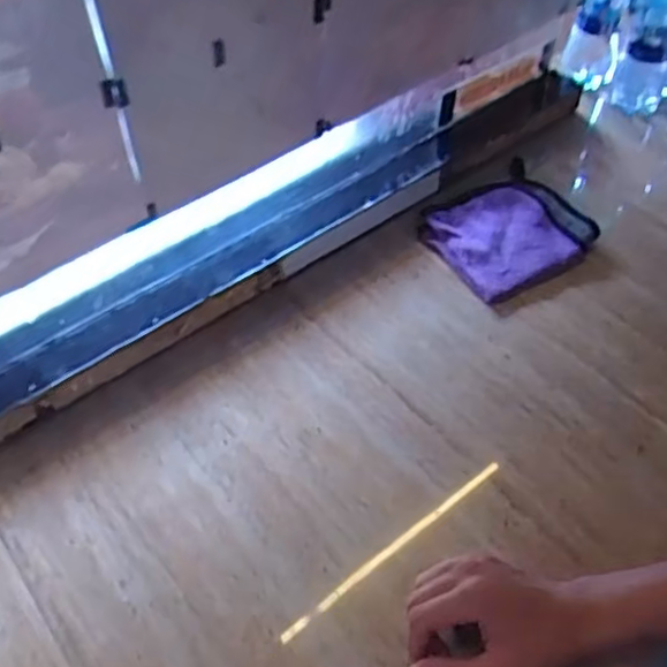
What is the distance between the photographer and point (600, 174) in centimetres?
104.1

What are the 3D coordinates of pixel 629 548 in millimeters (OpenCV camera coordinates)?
(245, 178, 635)

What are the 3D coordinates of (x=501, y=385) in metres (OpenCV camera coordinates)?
(0.162, 0.050, 0.734)

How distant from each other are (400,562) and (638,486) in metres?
0.22

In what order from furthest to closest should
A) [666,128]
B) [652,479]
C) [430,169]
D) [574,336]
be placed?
1. [666,128]
2. [430,169]
3. [574,336]
4. [652,479]

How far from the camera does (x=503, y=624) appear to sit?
1.742 feet

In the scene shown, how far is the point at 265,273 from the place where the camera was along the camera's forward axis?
0.81 metres

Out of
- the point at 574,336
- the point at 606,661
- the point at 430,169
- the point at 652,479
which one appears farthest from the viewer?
the point at 430,169

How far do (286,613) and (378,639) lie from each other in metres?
0.07

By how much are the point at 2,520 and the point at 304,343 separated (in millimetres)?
321

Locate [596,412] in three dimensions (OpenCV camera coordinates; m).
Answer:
(0.245, 0.074, 0.712)

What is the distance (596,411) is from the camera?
2.337 feet

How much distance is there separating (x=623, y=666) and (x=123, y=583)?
1.269 ft

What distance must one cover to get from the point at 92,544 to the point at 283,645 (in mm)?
183

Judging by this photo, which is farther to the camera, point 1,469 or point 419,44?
point 419,44

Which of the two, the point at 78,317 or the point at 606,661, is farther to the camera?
the point at 78,317

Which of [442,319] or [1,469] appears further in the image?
[442,319]

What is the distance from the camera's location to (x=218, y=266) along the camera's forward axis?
776 mm

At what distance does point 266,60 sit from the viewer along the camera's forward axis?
26.93 inches

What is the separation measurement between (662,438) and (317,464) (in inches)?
12.39

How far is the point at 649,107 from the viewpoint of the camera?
100.0 cm

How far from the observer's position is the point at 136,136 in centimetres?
64.3

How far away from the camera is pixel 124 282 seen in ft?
2.42
